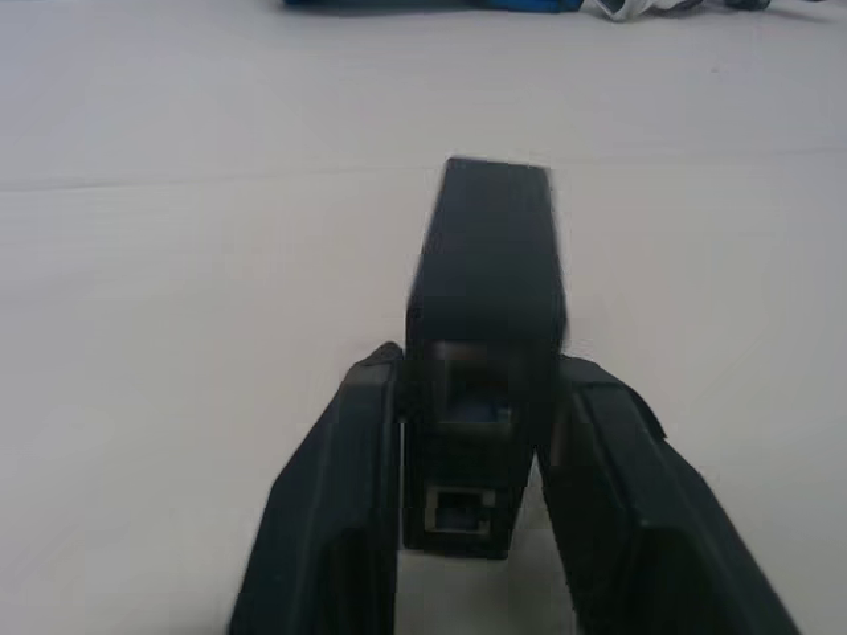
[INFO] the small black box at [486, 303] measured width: 2.3 centimetres
